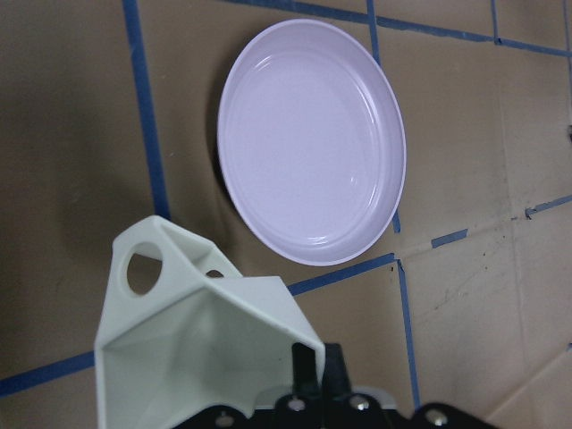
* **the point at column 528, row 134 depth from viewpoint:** 59.5 cm
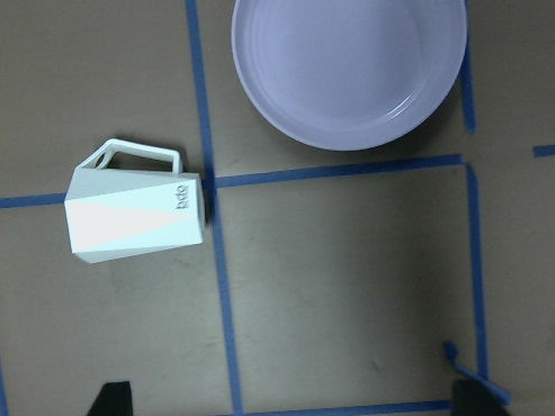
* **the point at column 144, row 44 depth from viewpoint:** 46.9 cm
